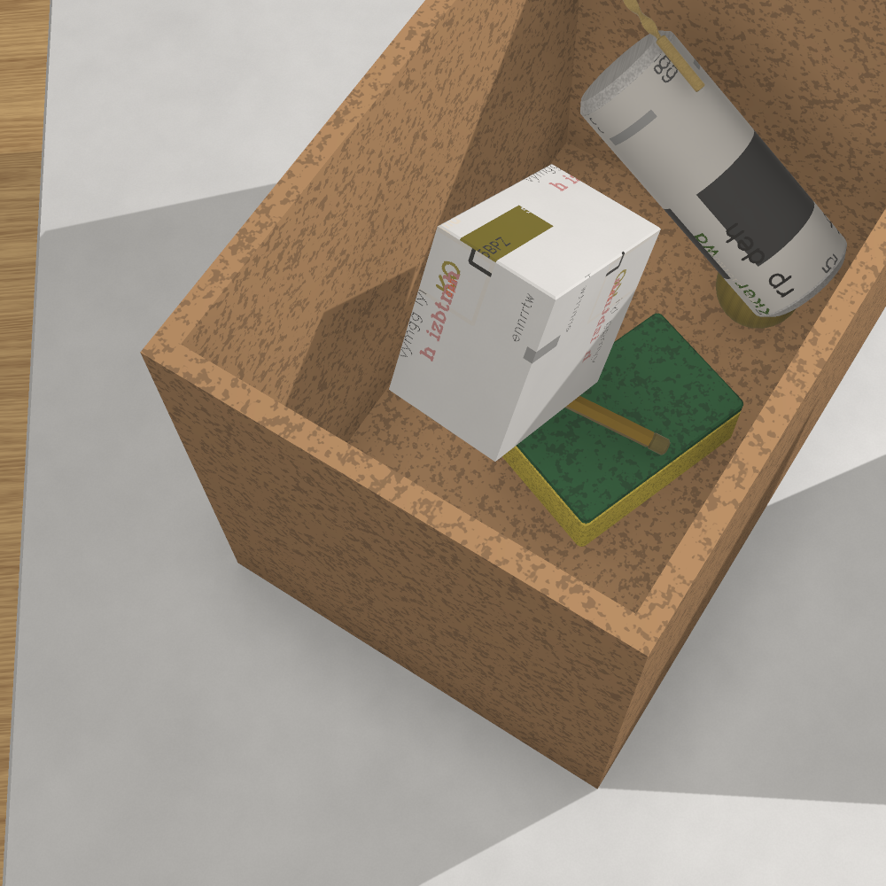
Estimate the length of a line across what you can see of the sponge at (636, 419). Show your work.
Physical span ≈ 10.3 cm
Endpoints: (540, 501), (705, 362)
Span in the image = √((705 − 540)² + (501 − 362)²) = 216 px
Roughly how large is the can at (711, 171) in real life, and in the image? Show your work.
Physical span ≈ 13.7 cm
Endpoints: (616, 60), (815, 293)
Span in the image = √((815 − 616)² + (293 − 60)²) = 306 px
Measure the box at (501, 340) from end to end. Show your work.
Physical span ≈ 12.3 cm
Endpoints: (461, 438), (570, 176)
Span in the image = √((570 − 461)² + (438 − 176)²) = 284 px
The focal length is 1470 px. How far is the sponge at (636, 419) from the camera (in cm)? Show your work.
Depth = focal length × physical span ÷ span in the image = 1470 × 10.3 ÷ 216 = 70.1 cm
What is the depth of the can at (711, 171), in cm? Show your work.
Depth = focal length × physical span ÷ span in the image = 1470 × 13.7 ÷ 306 = 65.8 cm
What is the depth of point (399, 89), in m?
0.559
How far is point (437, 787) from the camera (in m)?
0.660
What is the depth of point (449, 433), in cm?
72.7
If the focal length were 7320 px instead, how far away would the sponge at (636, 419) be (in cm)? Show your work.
Depth = focal length × physical span ÷ span in the image = 7320 × 10.3 ÷ 216 = 349.1 cm
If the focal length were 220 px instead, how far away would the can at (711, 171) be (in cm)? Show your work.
Depth = focal length × physical span ÷ span in the image = 220 × 13.7 ÷ 306 = 9.8 cm
